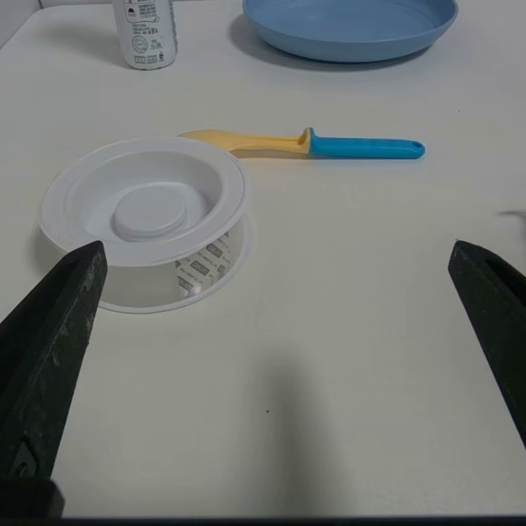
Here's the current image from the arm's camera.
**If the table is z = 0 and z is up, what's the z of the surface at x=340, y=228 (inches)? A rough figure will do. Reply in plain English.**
It's 0 inches up.

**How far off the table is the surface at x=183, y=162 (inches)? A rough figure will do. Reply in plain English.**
It's 1 inch up.

